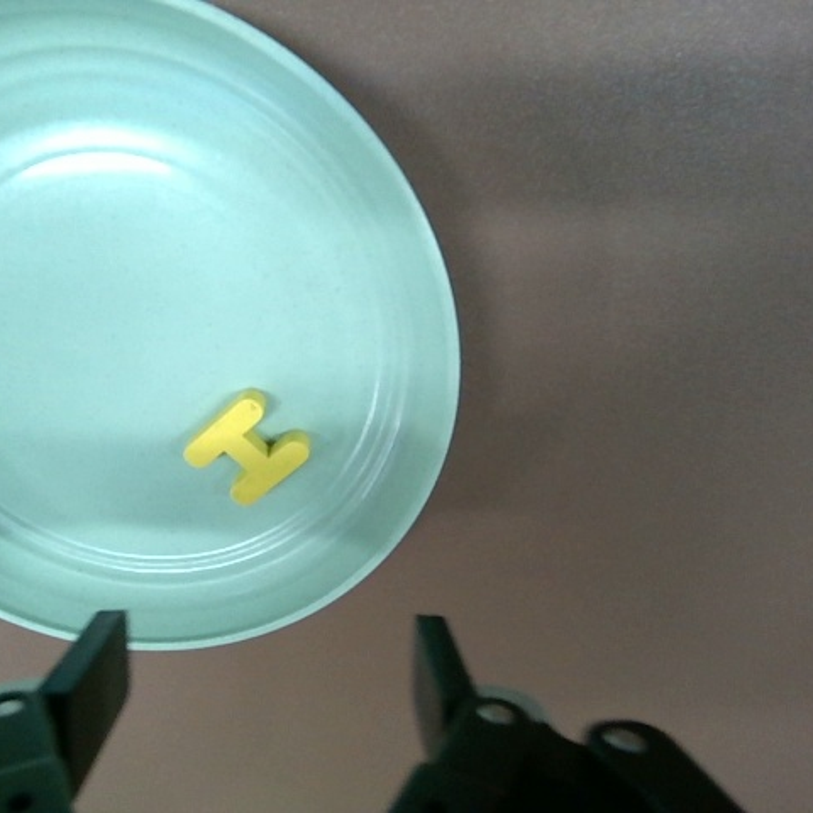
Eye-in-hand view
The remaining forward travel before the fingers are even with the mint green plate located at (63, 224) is 3.4 cm.
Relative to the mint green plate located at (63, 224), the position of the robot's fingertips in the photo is lower.
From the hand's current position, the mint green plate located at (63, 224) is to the left.
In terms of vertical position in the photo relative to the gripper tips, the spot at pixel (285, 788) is further down.
